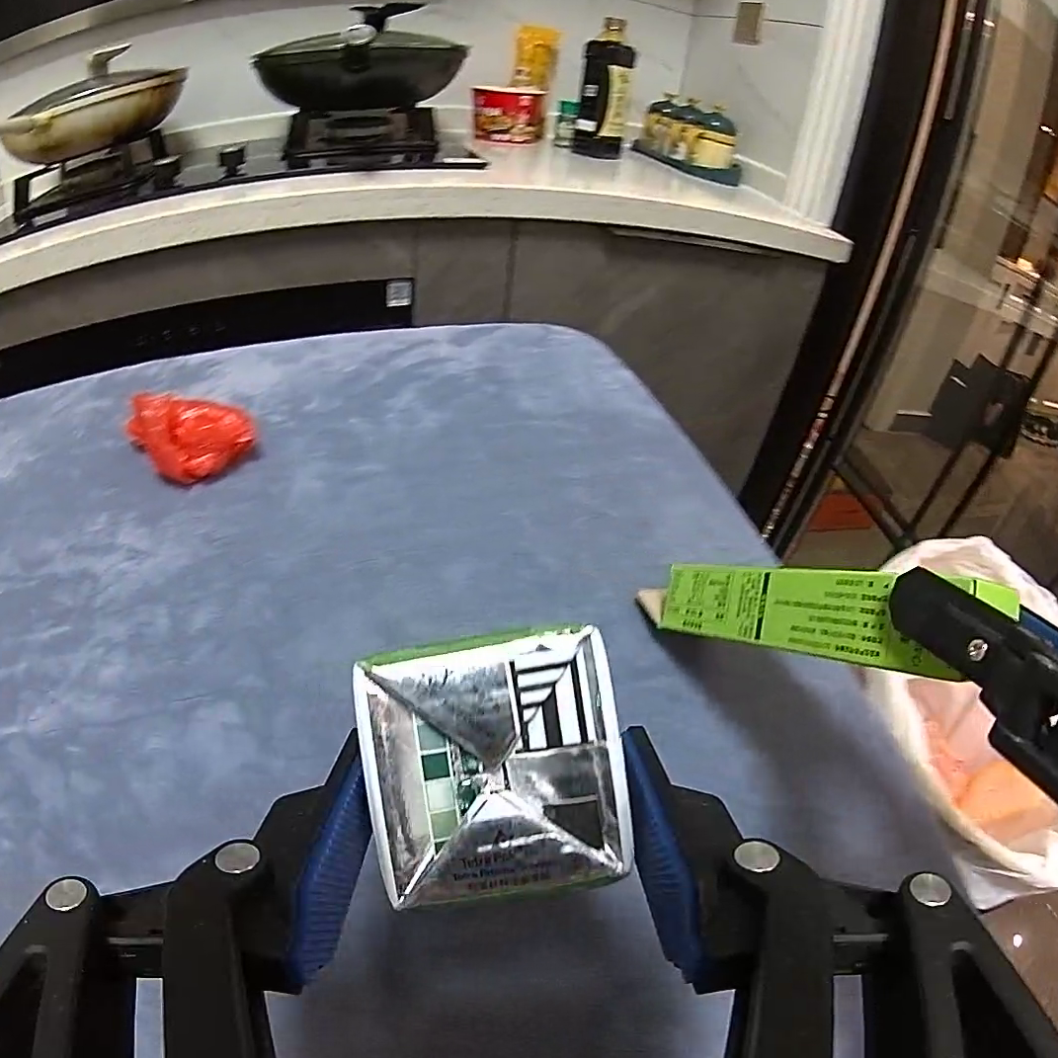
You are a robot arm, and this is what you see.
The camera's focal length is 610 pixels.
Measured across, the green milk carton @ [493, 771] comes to 4.4 centimeters.
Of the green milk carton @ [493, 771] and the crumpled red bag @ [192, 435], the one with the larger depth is the crumpled red bag.
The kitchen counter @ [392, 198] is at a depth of 56.4 centimeters.
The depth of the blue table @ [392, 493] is 31.7 centimeters.
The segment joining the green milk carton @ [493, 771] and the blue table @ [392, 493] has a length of 23.8 centimeters.
